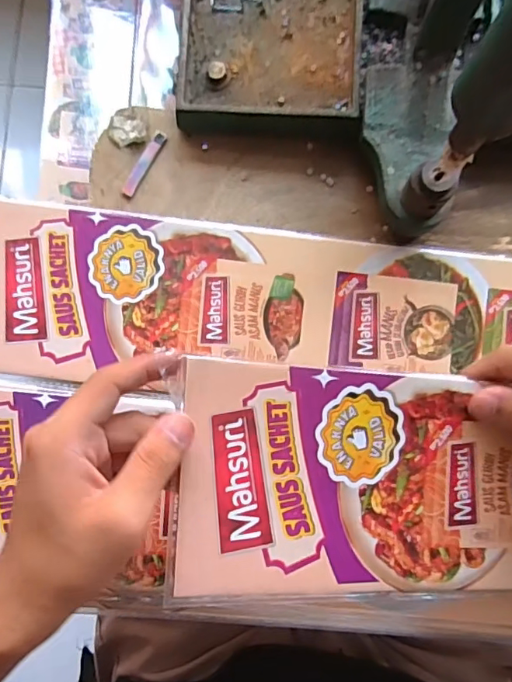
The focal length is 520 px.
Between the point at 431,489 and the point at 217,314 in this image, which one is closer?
the point at 431,489

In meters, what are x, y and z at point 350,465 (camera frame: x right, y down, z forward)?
(0.054, 0.073, 0.294)

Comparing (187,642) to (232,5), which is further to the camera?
(232,5)

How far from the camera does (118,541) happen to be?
21.9 centimetres

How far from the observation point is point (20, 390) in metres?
0.334

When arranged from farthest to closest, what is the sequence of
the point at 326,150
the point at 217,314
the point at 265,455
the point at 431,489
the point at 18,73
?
1. the point at 18,73
2. the point at 326,150
3. the point at 217,314
4. the point at 431,489
5. the point at 265,455

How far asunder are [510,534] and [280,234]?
256 millimetres

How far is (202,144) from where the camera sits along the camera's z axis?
418mm

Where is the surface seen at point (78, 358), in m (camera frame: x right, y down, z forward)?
(-0.129, 0.014, 0.372)

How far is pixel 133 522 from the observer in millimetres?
222

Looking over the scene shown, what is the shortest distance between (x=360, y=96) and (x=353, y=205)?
0.073 m

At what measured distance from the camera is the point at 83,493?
225 mm

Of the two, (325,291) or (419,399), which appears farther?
(325,291)

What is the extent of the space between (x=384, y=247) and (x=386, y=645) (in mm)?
315

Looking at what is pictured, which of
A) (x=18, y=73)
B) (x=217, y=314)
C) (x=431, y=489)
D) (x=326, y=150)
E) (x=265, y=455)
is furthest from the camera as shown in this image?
(x=18, y=73)

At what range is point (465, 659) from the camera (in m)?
0.392

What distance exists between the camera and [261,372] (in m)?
0.285

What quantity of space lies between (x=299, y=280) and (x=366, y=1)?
0.210m

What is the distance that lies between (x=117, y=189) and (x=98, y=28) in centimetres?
70.8

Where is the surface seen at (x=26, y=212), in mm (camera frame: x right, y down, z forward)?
(-169, -92, 390)

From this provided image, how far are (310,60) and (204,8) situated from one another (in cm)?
9.2

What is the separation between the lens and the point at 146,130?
1.364 ft

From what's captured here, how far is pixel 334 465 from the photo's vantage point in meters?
0.291
